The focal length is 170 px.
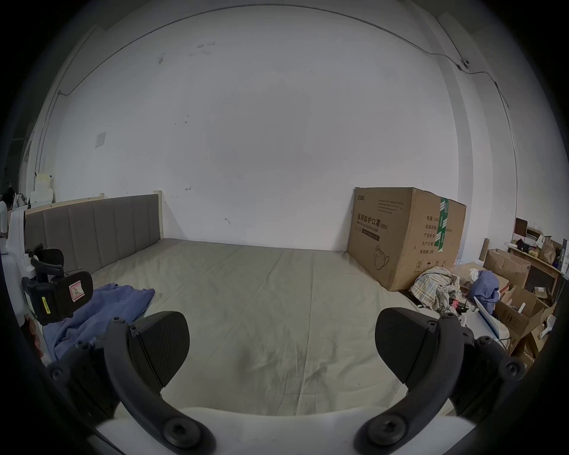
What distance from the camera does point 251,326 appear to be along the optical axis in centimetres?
44.6

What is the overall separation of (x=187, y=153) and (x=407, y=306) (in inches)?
65.13

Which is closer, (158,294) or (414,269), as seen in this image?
(158,294)

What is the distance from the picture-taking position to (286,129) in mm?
1077

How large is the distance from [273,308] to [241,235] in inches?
30.33

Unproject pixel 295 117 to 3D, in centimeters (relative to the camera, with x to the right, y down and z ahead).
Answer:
(7.8, -80.3, 105.6)

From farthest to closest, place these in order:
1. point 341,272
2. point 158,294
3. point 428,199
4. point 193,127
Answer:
point 193,127 > point 341,272 > point 428,199 > point 158,294

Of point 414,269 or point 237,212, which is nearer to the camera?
point 414,269

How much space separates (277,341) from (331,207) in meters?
1.01

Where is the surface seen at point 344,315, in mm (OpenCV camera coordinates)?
(214, 311, 523)

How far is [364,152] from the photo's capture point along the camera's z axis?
1.12 metres

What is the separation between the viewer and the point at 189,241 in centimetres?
115.1

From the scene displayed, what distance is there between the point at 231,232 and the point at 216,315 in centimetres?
80.8

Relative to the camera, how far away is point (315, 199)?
119.7 centimetres

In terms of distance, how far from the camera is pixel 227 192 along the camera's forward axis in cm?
116.2

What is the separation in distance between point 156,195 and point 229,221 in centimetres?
64.5

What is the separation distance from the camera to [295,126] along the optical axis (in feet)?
3.52

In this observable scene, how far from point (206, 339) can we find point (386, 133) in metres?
1.67

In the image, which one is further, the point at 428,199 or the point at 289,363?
the point at 428,199

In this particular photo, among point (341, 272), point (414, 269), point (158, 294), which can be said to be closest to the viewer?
point (158, 294)

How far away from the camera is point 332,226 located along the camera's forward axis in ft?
4.08

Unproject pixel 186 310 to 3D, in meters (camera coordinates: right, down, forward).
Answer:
(-0.327, 0.276, 0.460)

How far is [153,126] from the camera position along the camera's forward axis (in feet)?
3.27
